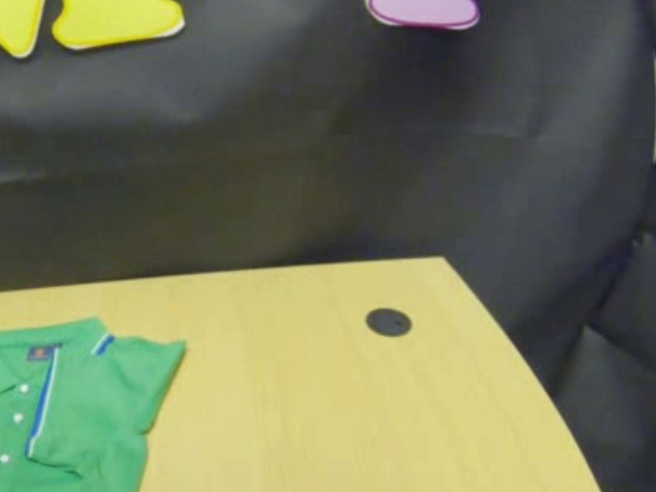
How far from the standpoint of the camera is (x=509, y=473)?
38.3 centimetres

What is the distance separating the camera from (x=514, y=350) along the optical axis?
0.55 m

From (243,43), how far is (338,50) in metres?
0.11

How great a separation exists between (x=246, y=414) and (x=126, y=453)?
0.386ft

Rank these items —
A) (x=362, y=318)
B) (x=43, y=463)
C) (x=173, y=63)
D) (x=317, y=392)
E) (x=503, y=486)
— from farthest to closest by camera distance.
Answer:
(x=362, y=318), (x=173, y=63), (x=317, y=392), (x=503, y=486), (x=43, y=463)

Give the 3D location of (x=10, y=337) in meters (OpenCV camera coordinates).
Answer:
(-0.368, 0.117, 0.491)

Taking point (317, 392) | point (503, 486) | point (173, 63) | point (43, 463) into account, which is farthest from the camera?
point (173, 63)

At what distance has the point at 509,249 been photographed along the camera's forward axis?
0.75 meters

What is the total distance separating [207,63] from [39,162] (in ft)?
0.80

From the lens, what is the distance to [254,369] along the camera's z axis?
489 mm

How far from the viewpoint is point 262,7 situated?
515mm

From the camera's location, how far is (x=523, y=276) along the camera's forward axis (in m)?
0.78

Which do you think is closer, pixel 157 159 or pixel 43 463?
pixel 43 463

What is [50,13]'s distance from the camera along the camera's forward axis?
45.5 centimetres

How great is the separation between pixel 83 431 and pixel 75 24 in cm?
49.3

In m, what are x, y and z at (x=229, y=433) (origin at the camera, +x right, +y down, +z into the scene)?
(-0.078, 0.182, 0.402)

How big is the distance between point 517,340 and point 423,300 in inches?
12.26

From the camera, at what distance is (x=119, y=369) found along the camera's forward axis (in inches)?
17.96

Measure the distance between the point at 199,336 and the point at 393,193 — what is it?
0.33 meters

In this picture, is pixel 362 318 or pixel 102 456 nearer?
pixel 102 456

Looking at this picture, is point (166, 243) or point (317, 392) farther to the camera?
point (166, 243)

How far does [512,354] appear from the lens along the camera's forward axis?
539 millimetres

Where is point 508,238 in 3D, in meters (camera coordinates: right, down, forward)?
(0.284, -0.024, 0.741)
